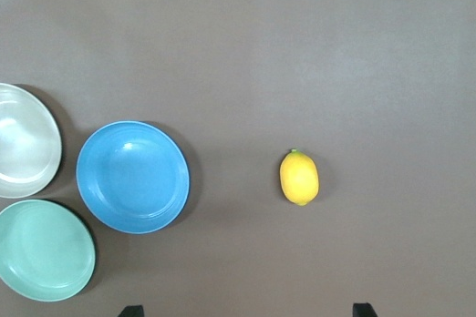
- How far into the scene is the lemon seen at (298,170), counting from the camera (mm)?
= 545
- Across, is the lemon seen at (298,170) bigger than 32 millimeters?
= Yep.
- How broad is the blue plate seen at (131,168) (mm)?
= 196
- Looking at this photo, what's the depth of the blue plate seen at (131,168) (mm)?
= 616
- Tell me how long the lemon seen at (298,170) is, end to end. Report lengths in mm.
= 85
- What's the depth of the mint-green plate seen at (40,245) in this frame (mm)?
= 653
